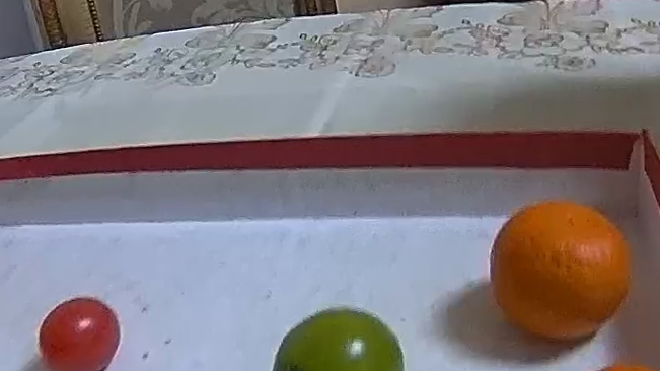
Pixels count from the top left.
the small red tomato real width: 3 centimetres.
